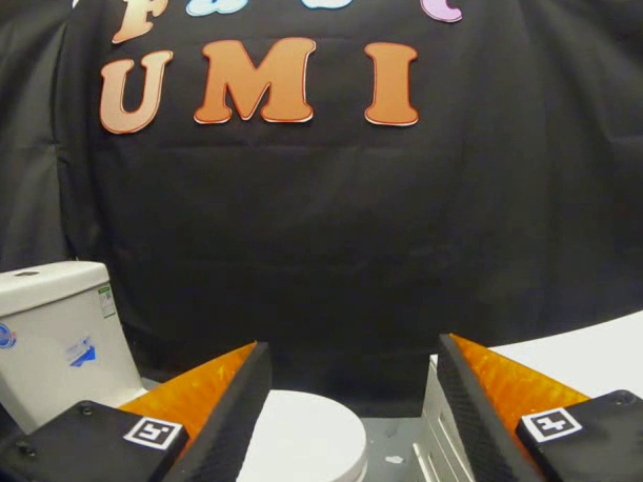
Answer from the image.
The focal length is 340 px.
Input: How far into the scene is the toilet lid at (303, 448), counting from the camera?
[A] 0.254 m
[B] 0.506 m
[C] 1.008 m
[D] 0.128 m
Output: B
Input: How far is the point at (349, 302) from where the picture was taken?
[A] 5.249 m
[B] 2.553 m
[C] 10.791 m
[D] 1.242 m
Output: D
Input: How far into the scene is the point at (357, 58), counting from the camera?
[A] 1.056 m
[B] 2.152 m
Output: A
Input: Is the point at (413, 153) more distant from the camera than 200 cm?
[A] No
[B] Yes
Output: A
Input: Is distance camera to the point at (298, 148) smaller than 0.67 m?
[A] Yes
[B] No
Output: B
